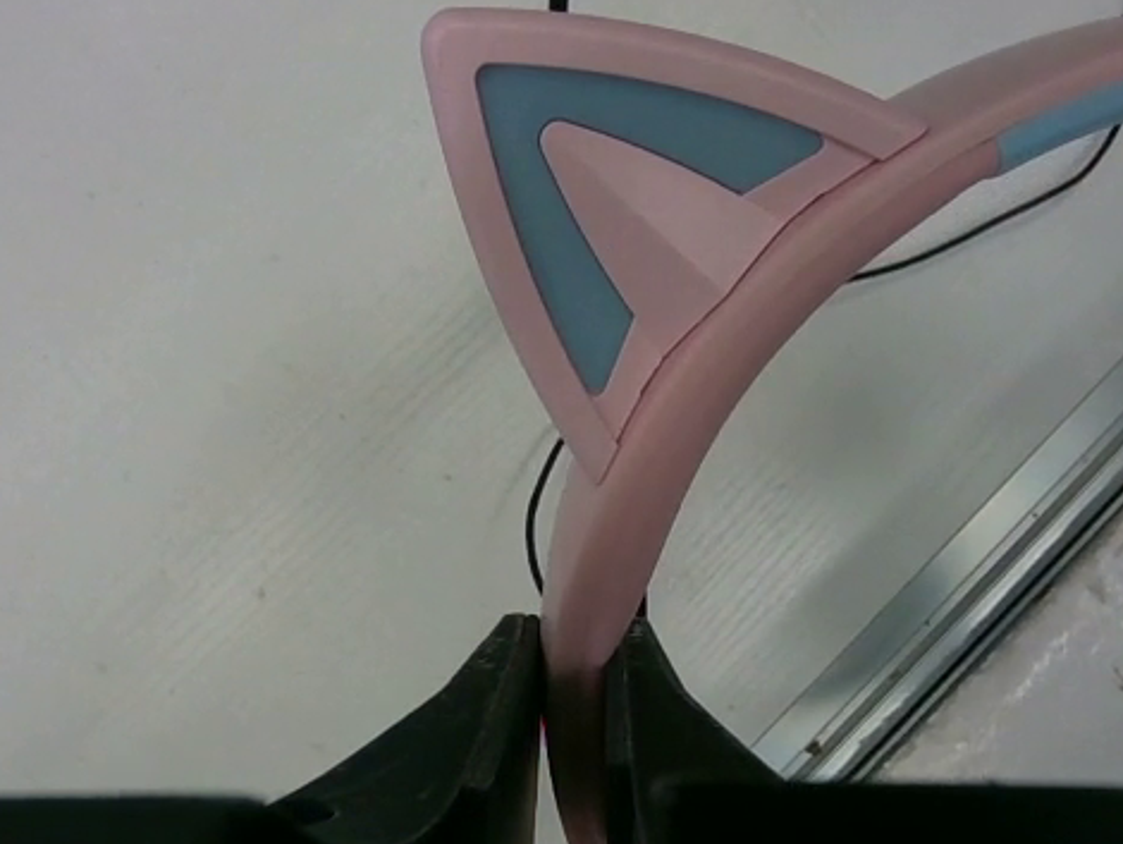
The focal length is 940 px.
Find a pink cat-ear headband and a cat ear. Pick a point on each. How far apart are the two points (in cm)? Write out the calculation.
Pink cat-ear headband: at (670, 192), depth ≈ 9.5 cm
Cat ear: at (629, 161), depth ≈ 9.4 cm
Gap in the image plane ≈ 0.5 cm
Depth gap = 9.5 − 9.4 = 0.1 cm
Straight-line distance = √(gap in the image plane² + depth gap²) = √(0.5² + 0.1²) = 0.5 cm
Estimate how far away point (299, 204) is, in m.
0.31
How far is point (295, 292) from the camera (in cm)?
31.4
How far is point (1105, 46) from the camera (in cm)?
9.7
